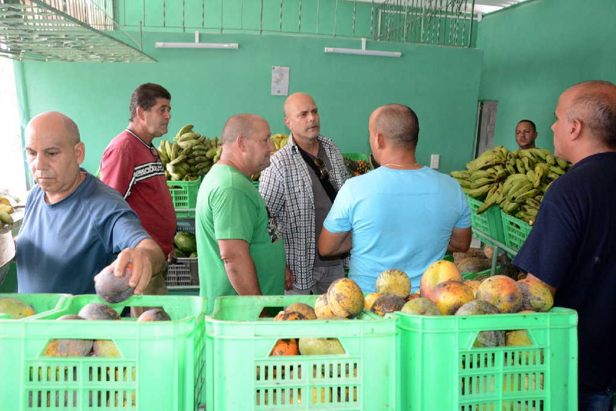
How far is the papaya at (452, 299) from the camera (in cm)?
140.7
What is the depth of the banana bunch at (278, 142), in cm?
494.1
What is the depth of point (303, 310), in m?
1.470
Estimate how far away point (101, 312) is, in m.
1.295
